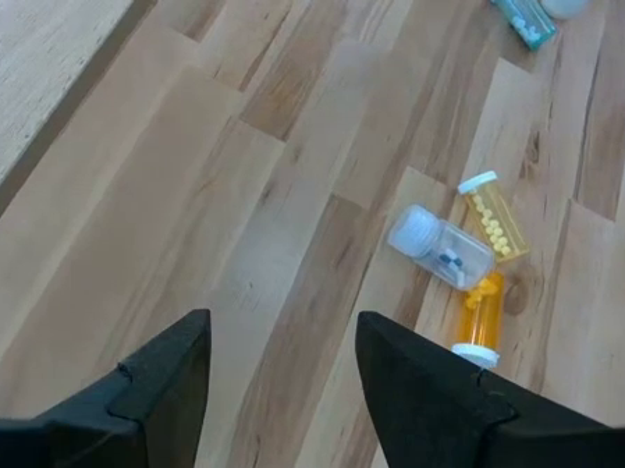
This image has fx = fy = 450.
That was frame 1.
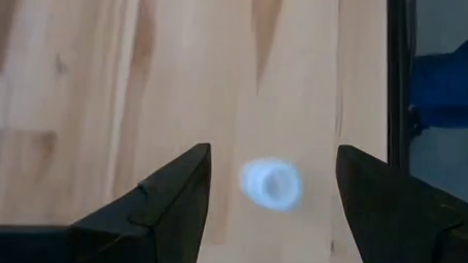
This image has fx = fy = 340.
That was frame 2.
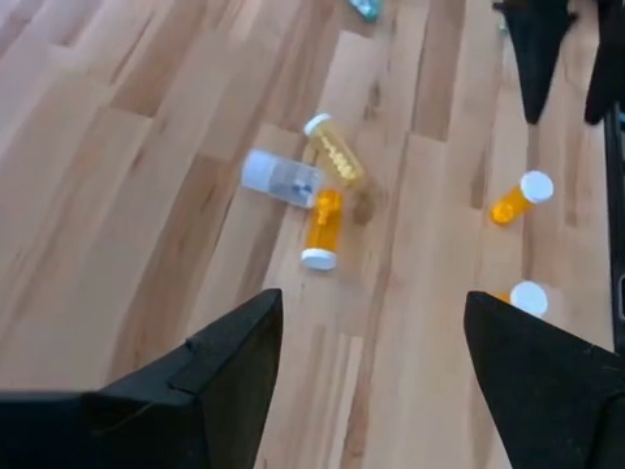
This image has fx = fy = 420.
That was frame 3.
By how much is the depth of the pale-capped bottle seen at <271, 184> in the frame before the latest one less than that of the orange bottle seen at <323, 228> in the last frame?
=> 6.2 cm
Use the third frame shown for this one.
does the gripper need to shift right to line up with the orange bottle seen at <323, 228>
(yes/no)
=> No
